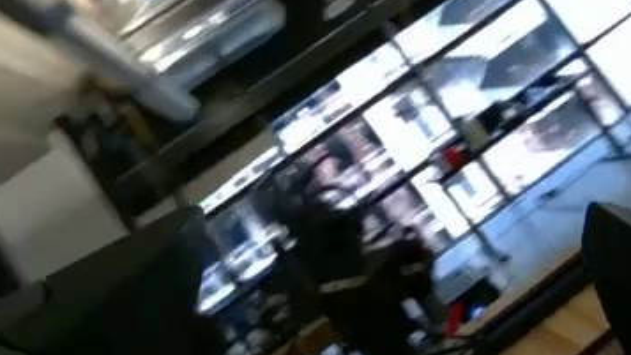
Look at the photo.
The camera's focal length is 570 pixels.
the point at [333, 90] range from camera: 4.5 m.
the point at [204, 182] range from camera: 4.7 m.
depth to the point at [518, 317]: 0.8 m.
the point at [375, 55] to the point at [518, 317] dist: 3.9 m.
